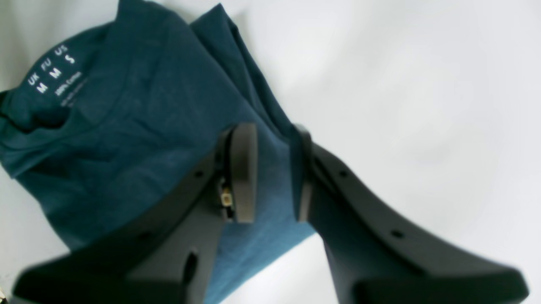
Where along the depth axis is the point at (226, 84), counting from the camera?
18.3 centimetres

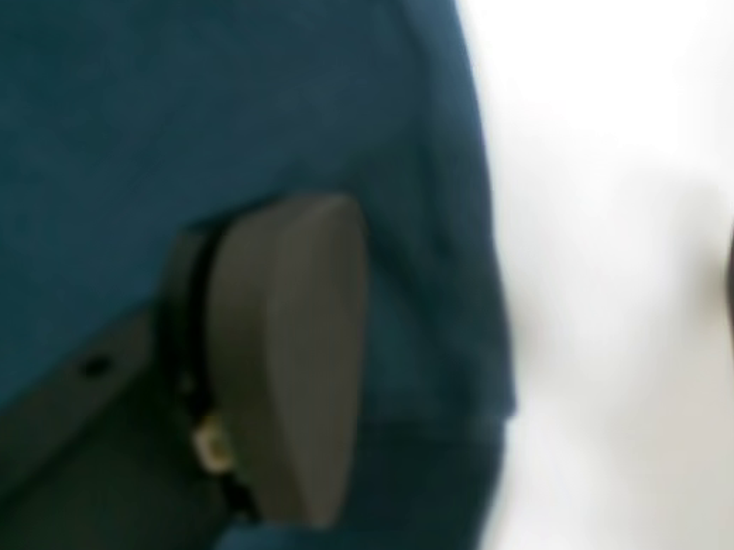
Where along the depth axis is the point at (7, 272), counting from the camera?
14.8 centimetres

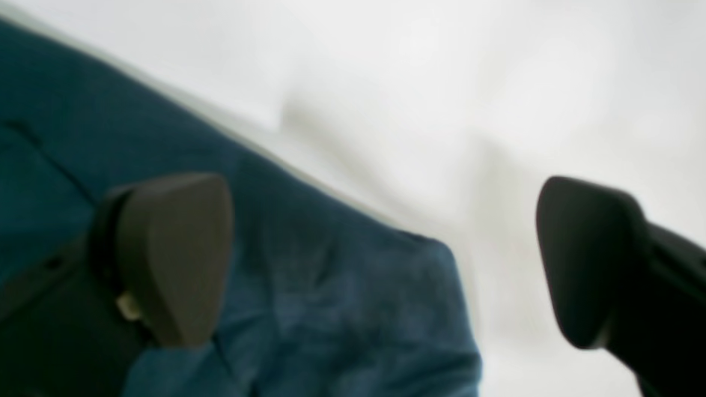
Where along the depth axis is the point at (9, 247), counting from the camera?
13.2 centimetres

